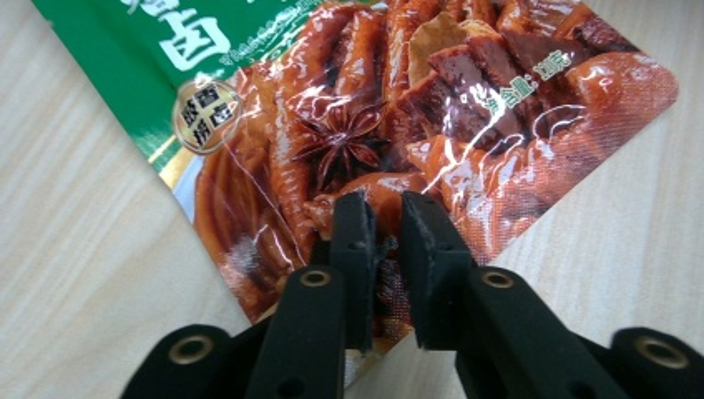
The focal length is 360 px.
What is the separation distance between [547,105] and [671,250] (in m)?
0.058

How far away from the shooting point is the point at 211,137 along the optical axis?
0.400 feet

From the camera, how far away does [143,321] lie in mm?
109

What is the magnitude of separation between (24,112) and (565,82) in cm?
20.0

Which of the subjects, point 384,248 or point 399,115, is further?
point 399,115

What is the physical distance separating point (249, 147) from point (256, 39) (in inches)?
1.64

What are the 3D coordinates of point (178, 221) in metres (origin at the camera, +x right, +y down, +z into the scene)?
(-0.057, 0.008, 0.119)

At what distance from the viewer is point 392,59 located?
0.124m

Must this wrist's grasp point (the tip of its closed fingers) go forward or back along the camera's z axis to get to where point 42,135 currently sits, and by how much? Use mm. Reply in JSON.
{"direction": "forward", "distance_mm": 22}

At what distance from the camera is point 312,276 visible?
2.80 inches

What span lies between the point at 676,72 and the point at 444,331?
0.449ft

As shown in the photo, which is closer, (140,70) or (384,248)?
(384,248)

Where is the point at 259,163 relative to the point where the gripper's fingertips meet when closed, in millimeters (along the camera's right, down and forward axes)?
(-40, -18, 5)

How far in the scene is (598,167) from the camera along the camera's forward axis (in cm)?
12.0

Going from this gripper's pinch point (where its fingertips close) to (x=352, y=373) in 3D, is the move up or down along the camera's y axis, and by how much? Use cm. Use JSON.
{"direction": "down", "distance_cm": 4.2}

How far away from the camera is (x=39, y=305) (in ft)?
0.367

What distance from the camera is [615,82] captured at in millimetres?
122

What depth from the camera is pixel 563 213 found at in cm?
11.5

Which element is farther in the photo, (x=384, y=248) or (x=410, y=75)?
(x=410, y=75)

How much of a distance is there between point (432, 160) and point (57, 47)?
161mm

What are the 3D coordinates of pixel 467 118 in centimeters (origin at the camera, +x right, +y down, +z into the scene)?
(3.8, -2.6, 11.8)

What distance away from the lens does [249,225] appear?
115 millimetres

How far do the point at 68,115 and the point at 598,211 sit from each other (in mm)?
192

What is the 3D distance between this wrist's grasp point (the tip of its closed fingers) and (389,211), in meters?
0.017

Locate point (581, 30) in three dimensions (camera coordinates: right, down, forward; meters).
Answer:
(0.085, -0.062, 0.131)
